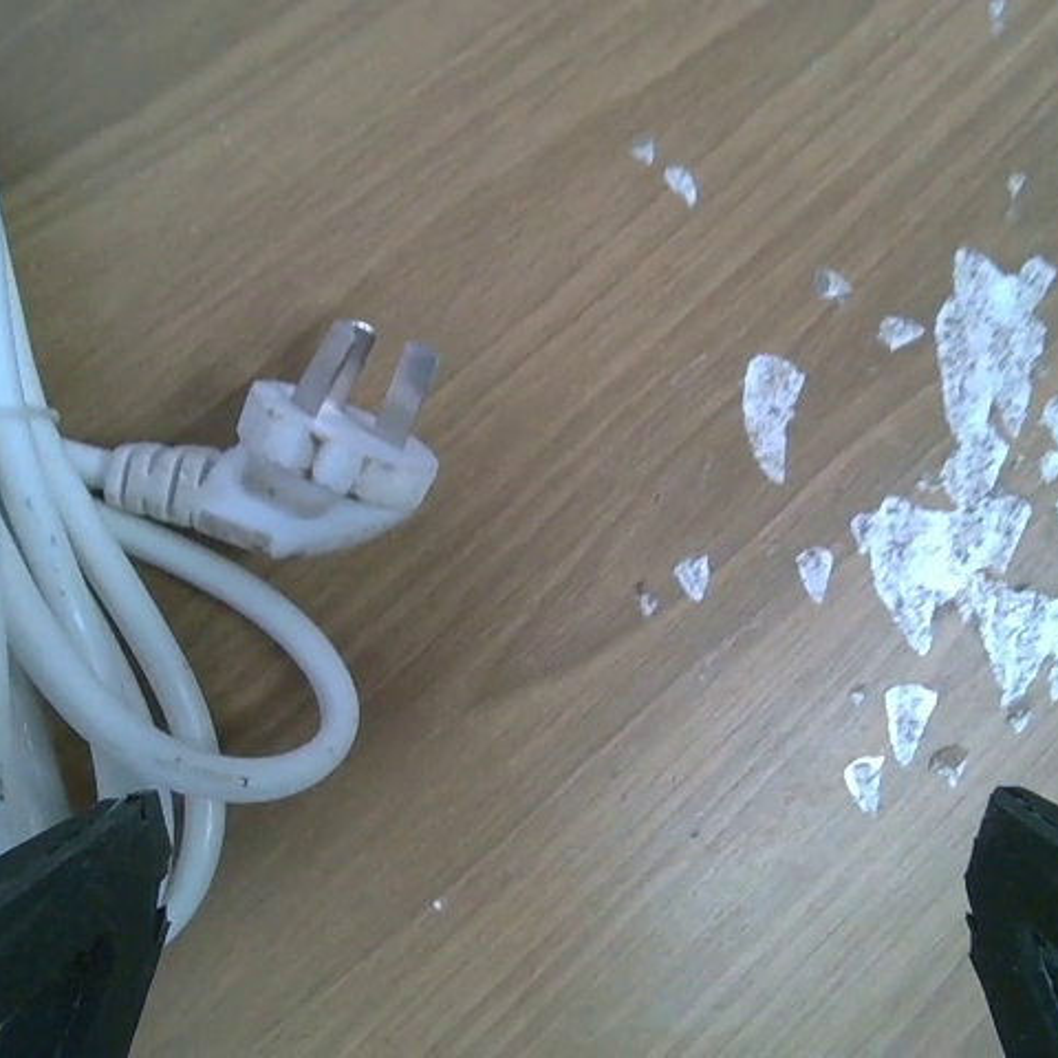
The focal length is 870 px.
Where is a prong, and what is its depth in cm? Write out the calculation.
Position in the image: (333, 369)
Edge pixels: (310, 412), (359, 323)
Size in pixels = sqrt((359 - 310)**2 + (412 - 323)**2) = 102 px
True size ~ 1.7 cm
Distance from the camera = focal length * true size / size in pixels = 870 * 1.7 / 102 = 14.5 cm
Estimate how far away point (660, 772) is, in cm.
17.8
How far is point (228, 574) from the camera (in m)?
0.160
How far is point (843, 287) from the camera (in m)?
0.190
